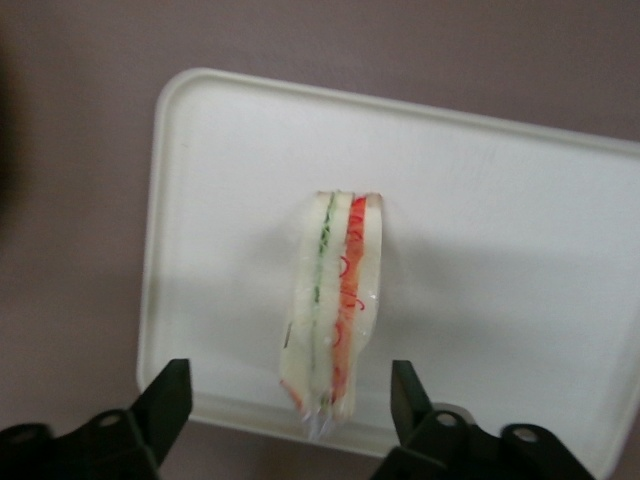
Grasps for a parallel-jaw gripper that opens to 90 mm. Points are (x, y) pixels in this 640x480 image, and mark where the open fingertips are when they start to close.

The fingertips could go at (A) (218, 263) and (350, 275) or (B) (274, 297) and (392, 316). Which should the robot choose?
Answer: B

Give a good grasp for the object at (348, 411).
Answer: [[275, 297], [391, 316]]

